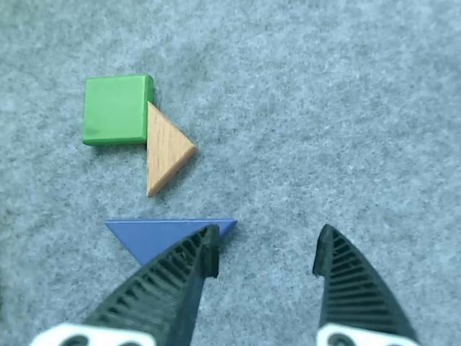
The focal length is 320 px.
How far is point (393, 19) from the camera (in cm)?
16.0
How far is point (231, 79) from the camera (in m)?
0.17
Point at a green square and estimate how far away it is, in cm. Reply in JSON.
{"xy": [116, 109], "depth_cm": 16.7}
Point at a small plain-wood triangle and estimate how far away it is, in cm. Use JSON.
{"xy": [167, 148], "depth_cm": 16.1}
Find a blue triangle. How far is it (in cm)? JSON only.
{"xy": [162, 233], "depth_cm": 15.6}
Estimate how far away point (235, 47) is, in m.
0.17
